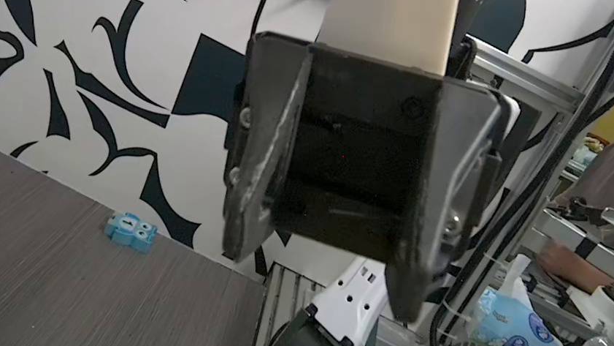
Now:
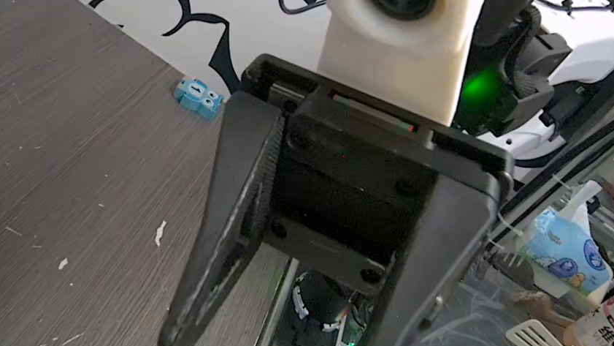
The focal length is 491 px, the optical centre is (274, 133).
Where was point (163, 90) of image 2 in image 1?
[92, 228]
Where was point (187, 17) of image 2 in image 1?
[114, 153]
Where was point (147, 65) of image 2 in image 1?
[75, 206]
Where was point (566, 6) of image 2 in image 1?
hidden
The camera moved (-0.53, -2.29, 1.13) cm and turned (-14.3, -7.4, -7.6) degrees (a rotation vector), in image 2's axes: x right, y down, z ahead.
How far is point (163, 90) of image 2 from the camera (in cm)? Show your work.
Match in image 1: (92, 228)
Lens distortion: small
Corrected for the turn = (92, 228) rotated by (14.3, 7.4, 7.6) degrees = (160, 84)
Shift in y = 84 - 90 = -6 px, too small to triangulate
Estimated depth: about 74.2 cm
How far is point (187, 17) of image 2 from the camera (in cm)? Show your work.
Match in image 1: (114, 153)
Lens distortion: small, but non-square pixels can throw off triangulation
Estimated depth: about 82.9 cm
